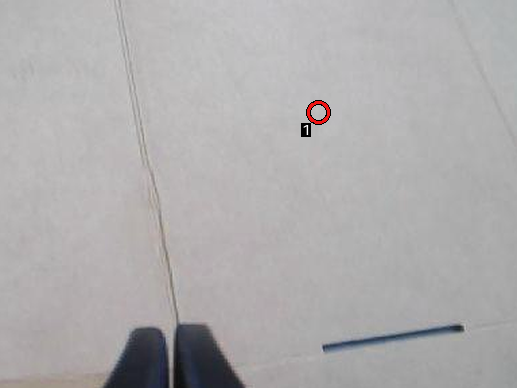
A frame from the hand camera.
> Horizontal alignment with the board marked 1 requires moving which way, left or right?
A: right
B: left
A
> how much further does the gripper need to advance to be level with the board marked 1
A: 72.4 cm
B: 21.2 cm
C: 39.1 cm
B
